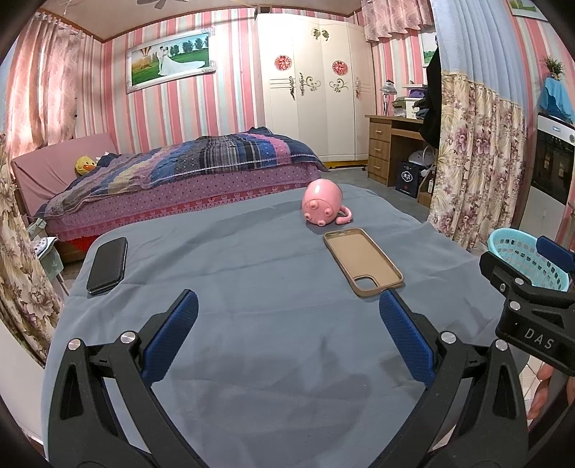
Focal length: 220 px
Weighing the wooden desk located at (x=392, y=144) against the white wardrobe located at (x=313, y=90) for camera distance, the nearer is the wooden desk.
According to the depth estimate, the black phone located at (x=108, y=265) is 0.3 m from the camera.
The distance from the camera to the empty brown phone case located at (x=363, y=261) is 0.3 m.
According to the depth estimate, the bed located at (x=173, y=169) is 1.1 m from the camera.
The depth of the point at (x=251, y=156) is 1.2 m.
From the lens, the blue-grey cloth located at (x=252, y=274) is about 0.3 m away.
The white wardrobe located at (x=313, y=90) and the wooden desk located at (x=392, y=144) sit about 1.2 m from each other.
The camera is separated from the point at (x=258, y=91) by 2.7 m.
